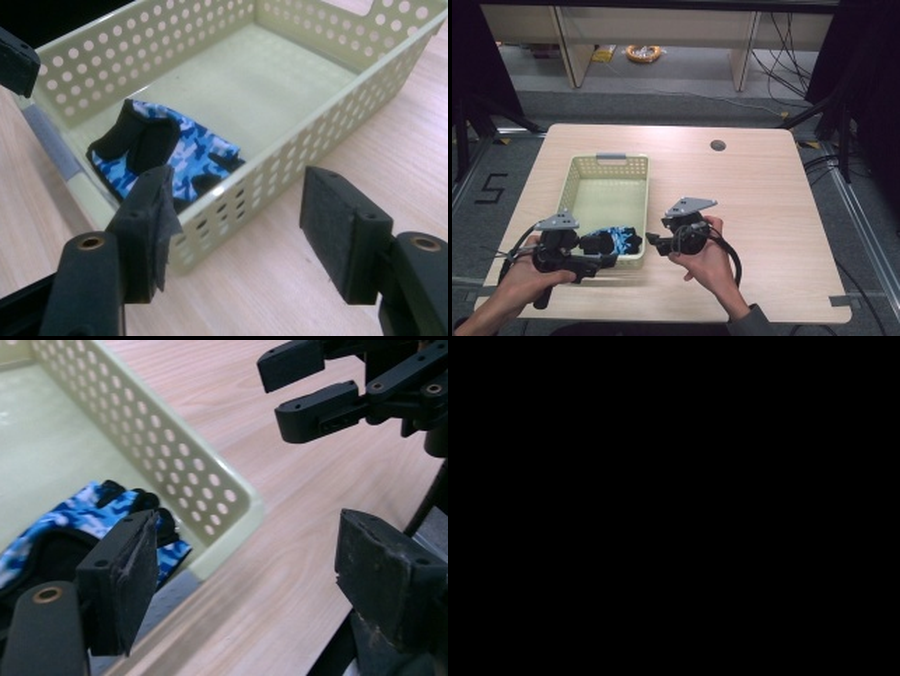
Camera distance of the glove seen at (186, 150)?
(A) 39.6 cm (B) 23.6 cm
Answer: (B)
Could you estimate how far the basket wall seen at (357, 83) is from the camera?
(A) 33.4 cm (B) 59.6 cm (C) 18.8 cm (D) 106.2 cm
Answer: (C)
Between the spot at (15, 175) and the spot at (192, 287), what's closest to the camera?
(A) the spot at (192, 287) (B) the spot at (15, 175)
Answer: (A)
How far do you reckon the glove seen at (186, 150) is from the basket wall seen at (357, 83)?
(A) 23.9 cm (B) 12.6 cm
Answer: (B)
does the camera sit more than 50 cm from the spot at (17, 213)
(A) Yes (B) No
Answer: (B)
